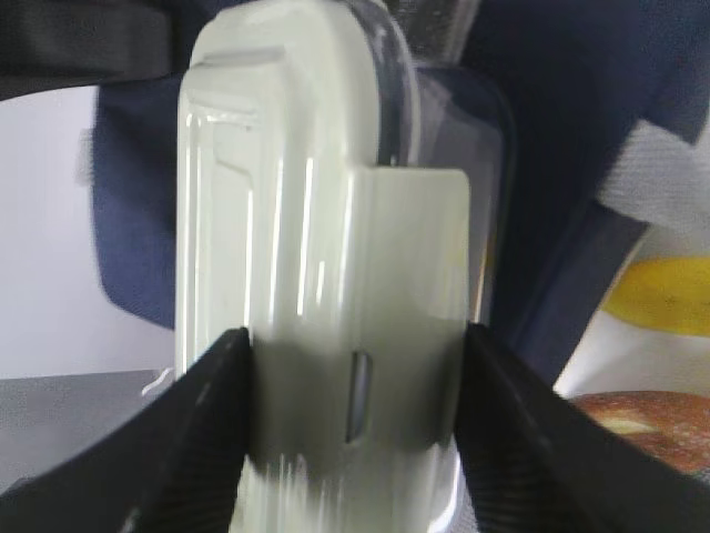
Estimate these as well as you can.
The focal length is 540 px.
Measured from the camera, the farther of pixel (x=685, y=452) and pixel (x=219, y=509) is pixel (x=685, y=452).
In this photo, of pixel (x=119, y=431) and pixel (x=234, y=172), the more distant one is pixel (x=234, y=172).
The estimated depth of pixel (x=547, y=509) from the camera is 6.7 centimetres.
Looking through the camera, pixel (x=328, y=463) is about 10.2 centimetres away.
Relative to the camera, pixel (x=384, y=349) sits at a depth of 9.6 centimetres.
